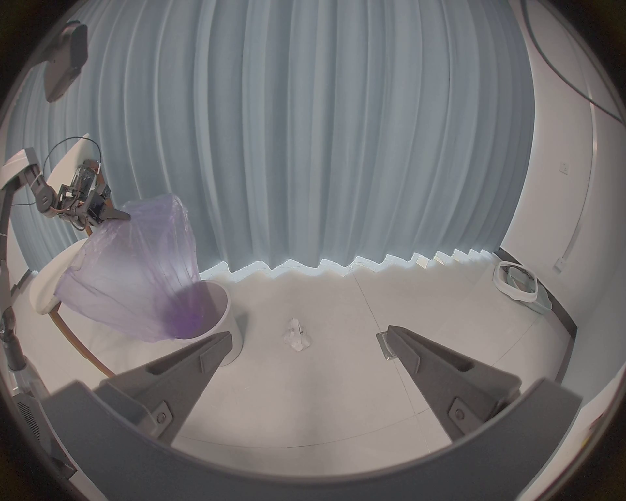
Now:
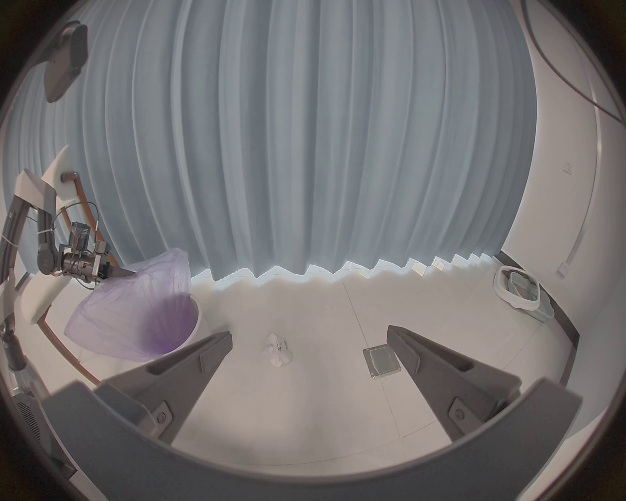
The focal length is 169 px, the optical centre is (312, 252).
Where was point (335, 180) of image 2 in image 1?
[350, 179]
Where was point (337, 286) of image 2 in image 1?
[348, 278]
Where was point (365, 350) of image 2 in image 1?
[378, 334]
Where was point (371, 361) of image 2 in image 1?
[385, 344]
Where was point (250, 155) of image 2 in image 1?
[273, 153]
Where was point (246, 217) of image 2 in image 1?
[267, 211]
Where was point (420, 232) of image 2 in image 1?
[424, 229]
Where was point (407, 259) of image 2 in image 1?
[412, 254]
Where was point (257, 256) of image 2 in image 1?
[273, 250]
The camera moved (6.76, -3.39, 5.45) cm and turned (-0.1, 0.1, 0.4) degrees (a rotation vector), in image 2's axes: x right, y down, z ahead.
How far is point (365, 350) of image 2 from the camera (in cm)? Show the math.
Match in image 1: (378, 334)
Lens distortion: too large to triangulate
Depth by eye ≈ 55.0 cm
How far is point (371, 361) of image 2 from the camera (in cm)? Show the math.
Match in image 1: (385, 344)
Lens distortion: too large to triangulate
Depth by eye ≈ 51.3 cm
